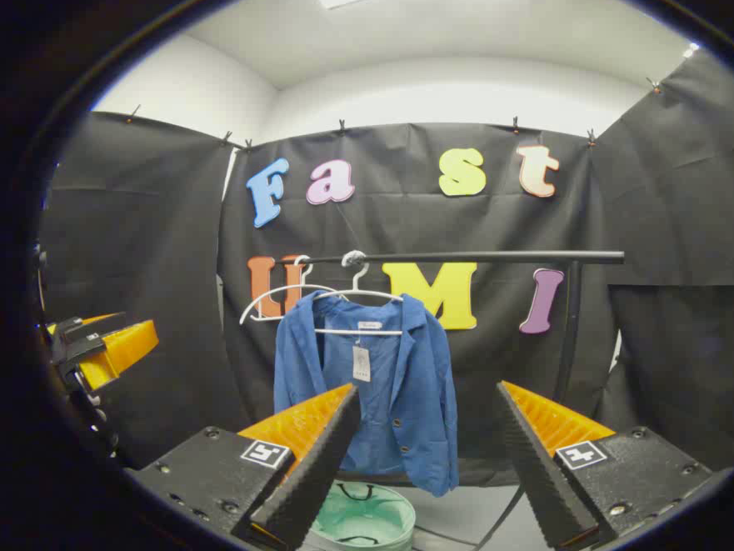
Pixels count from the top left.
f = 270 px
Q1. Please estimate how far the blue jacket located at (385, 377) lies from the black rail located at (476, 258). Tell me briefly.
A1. Straight line: 0.373 m.

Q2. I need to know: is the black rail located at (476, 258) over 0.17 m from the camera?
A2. yes

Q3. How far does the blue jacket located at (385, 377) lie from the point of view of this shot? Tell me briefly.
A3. About 0.562 m.

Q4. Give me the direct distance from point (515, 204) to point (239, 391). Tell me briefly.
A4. approx 1.631 m

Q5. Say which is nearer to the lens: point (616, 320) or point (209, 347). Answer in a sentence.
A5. It's point (616, 320).

